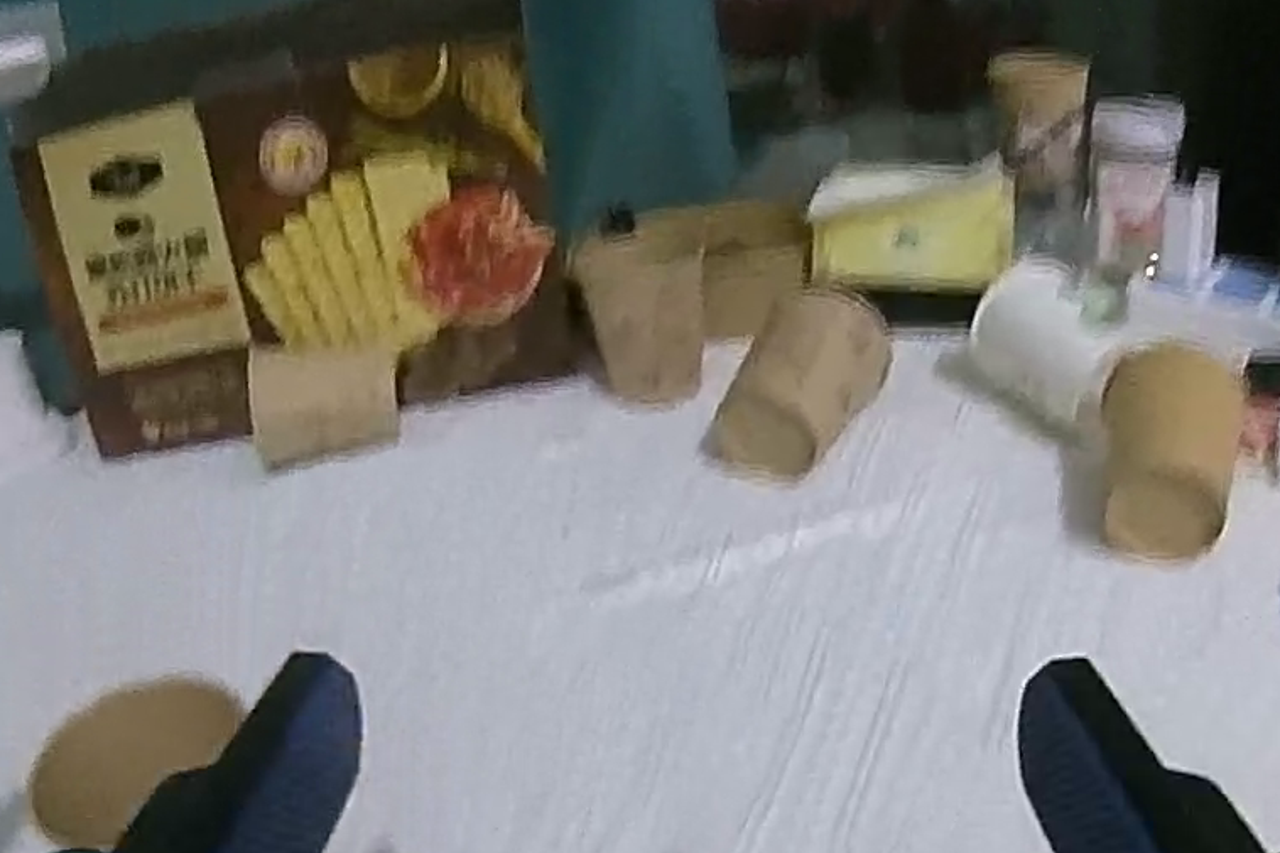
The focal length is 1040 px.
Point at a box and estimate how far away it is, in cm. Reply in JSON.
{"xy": [325, 171], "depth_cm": 56.3}
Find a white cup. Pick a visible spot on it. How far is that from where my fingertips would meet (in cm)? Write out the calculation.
Where the fingertips would meet: pixel (690, 671), depth ~ 12.9 cm
White cup: pixel (1037, 347), depth ~ 49.5 cm
Forward = object depth - fingertip depth = 49.5 - 12.9 = 36.6 cm
Right of the fingertips ~ 17.6 cm
Down from the fingertips ~ -5.6 cm
Distance = sqrt(forward**2 + right**2 + down**2) = sqrt(36.6**2 + 17.6**2 + (-5.6)**2) = 41.0 cm
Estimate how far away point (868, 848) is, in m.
0.30
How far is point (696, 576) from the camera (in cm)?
44.3
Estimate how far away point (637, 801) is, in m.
0.33
